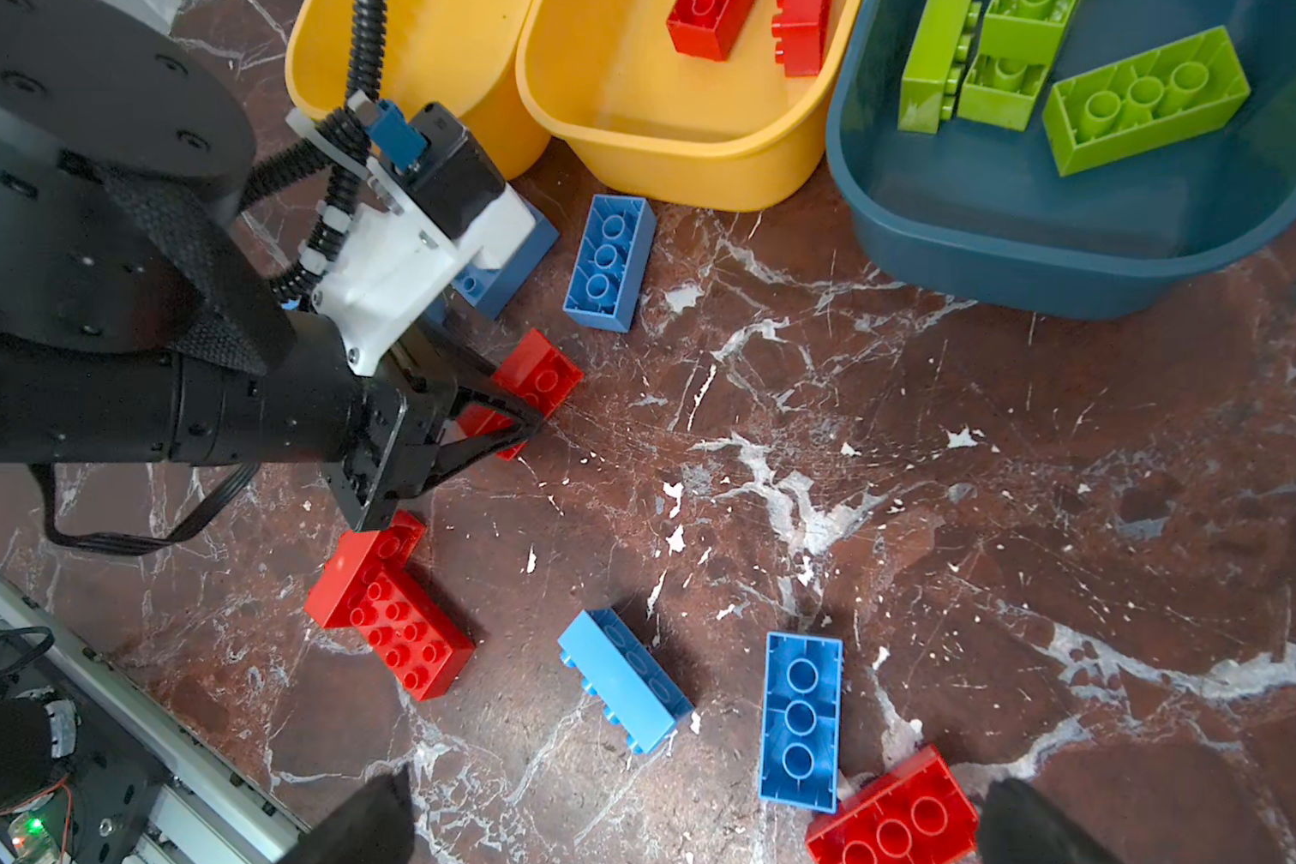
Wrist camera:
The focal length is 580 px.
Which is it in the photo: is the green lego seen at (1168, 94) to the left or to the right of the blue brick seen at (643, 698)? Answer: Right
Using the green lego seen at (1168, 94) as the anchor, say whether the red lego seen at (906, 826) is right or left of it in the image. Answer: Left
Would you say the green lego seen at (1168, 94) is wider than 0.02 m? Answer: Yep
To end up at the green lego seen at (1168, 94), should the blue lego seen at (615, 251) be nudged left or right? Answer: Right
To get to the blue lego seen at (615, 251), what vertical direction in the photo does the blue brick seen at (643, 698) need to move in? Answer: Up
